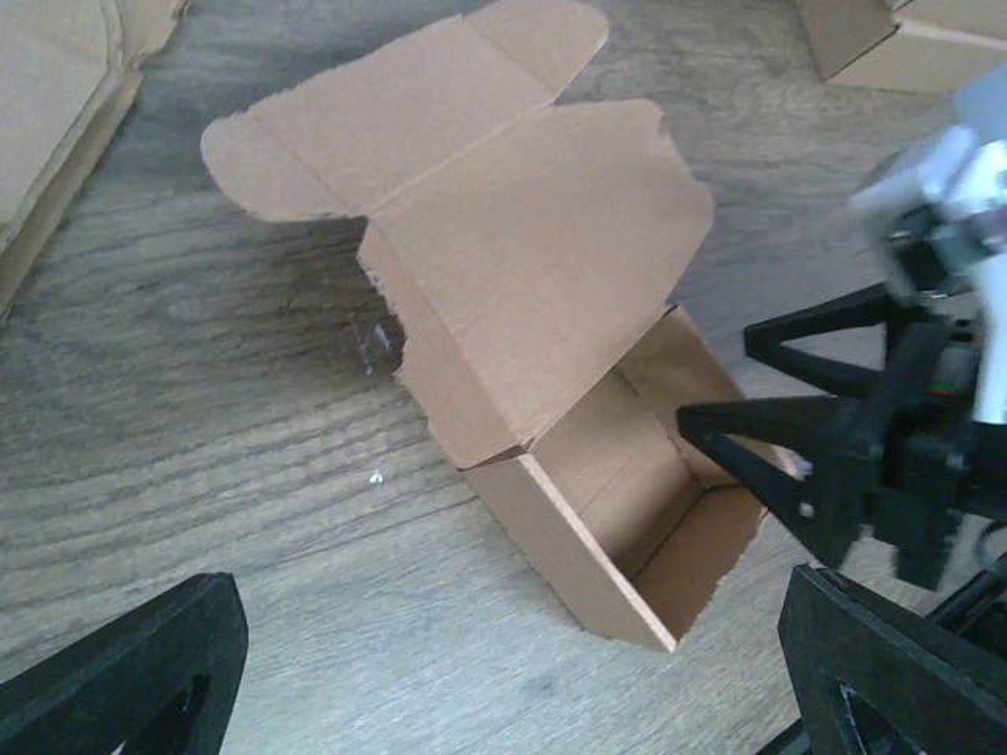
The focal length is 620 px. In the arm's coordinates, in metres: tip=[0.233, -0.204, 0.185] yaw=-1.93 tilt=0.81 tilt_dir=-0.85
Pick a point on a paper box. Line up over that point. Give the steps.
Paper box: pixel (71, 54)
Going straight down, the gripper lands at: (319, 572)
Offset right in the image ≈ -0.108 m
Offset up in the image ≈ 0.192 m
Image right, in the arm's axes = (cos(yaw), sin(yaw)) = (cos(-1.93), sin(-1.93)) = (-0.352, -0.936)
Image up, in the arm's axes = (-sin(yaw), cos(yaw)) = (0.936, -0.352)
Move = offset right × image right + offset up × image up = -0.108 × (-0.352, -0.936) + 0.192 × (0.936, -0.352) = (0.218, 0.034) m
Target = tip + move = (0.233, -0.204) + (0.218, 0.034) = (0.451, -0.170) m
Distance to move = √(0.218² + 0.034²) = 0.221 m
Lined up to begin with (within 0.02 m)? 0.221 ≥ 0.02, so no
